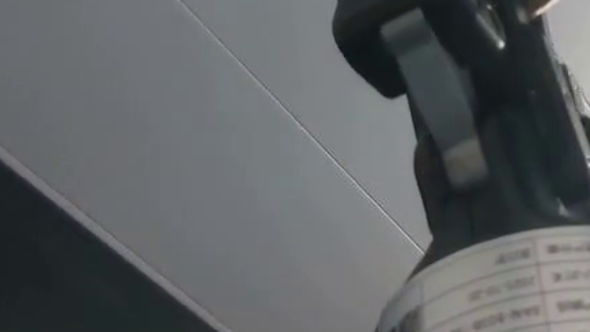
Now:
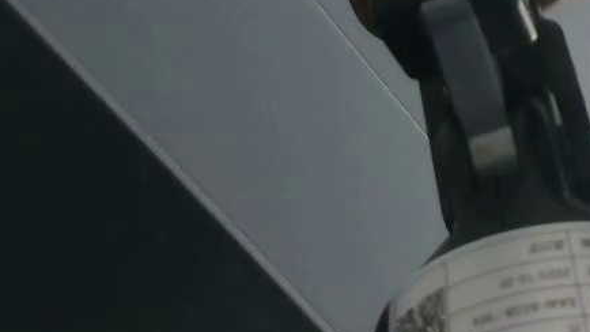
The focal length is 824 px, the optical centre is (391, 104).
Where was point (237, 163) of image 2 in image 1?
[63, 135]
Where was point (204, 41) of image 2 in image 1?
[13, 7]
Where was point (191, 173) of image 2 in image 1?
[10, 149]
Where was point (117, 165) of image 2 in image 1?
out of view
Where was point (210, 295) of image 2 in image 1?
[45, 276]
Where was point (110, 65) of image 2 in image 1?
out of view
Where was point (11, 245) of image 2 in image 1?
out of view
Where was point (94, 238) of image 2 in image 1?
out of view
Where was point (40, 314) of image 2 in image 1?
out of view
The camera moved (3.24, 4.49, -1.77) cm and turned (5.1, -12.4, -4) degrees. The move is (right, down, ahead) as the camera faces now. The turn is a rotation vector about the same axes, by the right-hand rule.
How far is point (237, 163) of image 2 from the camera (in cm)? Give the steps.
Match in image 1: (63, 135)
Lens distortion: small
With the camera's turn undone = (63, 135) rotated by (-5.1, 12.4, 4) degrees = (251, 189)
Disparity in y = 189 - 163 = 26 px
Pixels from centre = 189 - 104 = 85 px
Depth = (focal length * move down - pixels from centre * move ahead) / disparity = (824 * 4.49 - 85 * (-1.77)) / 26 = (3699.76 - (-150.45)) / 26 = 3850.21 / 26 = 148.1 cm
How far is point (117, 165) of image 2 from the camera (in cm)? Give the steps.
Match in image 1: out of view, so can't triangulate
Estimated depth: about 143.6 cm
